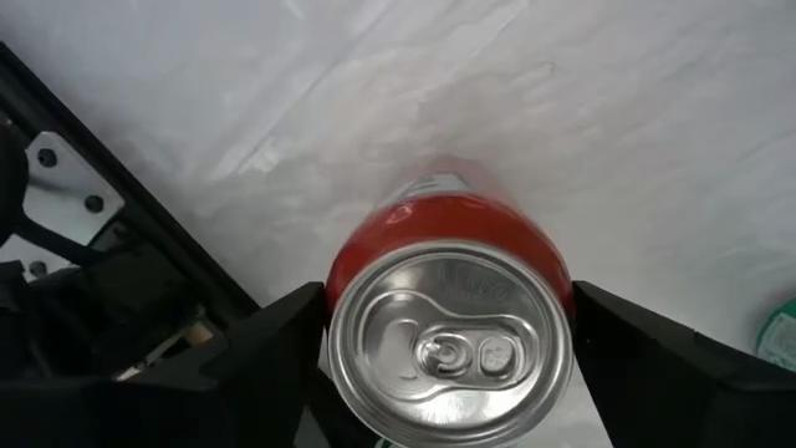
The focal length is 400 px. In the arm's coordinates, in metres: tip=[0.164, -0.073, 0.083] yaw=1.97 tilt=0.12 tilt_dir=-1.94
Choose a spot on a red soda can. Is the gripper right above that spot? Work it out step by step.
Red soda can: pixel (449, 230)
Spot straight below the gripper: (438, 298)
Error right in the image ≈ 0.003 m
Error up in the image ≈ 0.025 m
Image right, in the arm's axes = (cos(yaw), sin(yaw)) = (cos(1.97), sin(1.97)) = (-0.389, 0.921)
Image up, in the arm's axes = (-sin(yaw), cos(yaw)) = (-0.921, -0.389)
Move = error right × image right + error up × image up = 0.003 × (-0.389, 0.921) + 0.025 × (-0.921, -0.389) = (-0.024, -0.007) m
Target = tip + move = (0.164, -0.073) + (-0.024, -0.007) = (0.140, -0.080) m
Distance to move = √((-0.024)² + (-0.007)²) = 0.025 m
Lined up (within 0.02 m)? 0.025 ≥ 0.02, so no
